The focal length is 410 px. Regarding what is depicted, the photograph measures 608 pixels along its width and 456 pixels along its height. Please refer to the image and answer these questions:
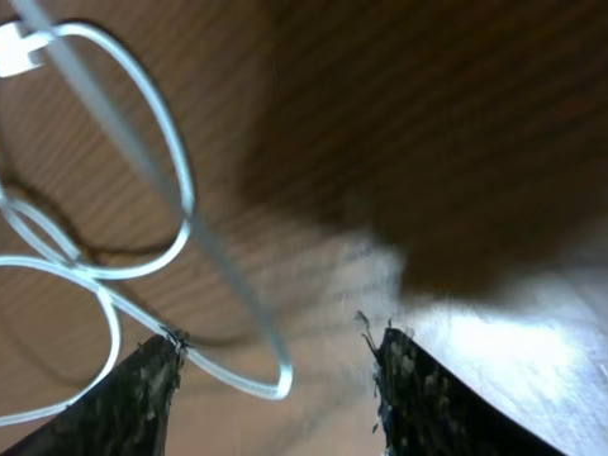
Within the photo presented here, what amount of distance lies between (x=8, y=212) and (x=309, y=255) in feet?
0.436

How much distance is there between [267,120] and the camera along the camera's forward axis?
10.6cm

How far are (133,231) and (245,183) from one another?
5.0 cm

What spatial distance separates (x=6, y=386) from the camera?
0.216m

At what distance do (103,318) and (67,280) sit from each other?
2.2 cm

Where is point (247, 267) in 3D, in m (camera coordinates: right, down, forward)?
(-0.018, 0.012, 0.127)

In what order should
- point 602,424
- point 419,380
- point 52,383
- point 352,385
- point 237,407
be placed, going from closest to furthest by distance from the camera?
point 419,380, point 602,424, point 352,385, point 237,407, point 52,383

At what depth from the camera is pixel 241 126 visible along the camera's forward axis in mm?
110

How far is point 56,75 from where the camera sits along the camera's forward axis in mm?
126

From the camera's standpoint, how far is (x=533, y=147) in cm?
8.9

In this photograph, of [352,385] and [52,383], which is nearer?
[352,385]

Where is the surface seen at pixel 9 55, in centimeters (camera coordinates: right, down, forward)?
(-9.9, -5.8, 12.8)

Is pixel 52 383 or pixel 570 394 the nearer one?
pixel 570 394

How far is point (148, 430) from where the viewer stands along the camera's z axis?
81 mm

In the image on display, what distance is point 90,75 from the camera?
0.121 metres

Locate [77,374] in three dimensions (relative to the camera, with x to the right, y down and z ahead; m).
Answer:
(-0.106, 0.069, 0.184)

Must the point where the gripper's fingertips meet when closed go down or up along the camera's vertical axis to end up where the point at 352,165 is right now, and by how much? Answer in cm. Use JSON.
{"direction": "up", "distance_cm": 5.0}

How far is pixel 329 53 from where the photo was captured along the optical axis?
95 mm

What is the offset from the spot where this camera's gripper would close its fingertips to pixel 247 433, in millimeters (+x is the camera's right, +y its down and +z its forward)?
(-13, 44, 60)

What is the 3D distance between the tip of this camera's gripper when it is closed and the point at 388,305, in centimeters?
3.9

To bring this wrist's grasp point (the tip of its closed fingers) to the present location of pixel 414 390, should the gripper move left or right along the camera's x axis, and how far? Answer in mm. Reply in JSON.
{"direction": "right", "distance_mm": 30}

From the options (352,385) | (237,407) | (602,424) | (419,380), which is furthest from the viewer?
(237,407)

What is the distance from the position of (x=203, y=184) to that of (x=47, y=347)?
0.133 metres

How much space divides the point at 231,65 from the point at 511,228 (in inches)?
3.07

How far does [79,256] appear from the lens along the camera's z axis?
15.3 centimetres

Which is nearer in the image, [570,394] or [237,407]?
[570,394]

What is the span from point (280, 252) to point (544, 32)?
79mm
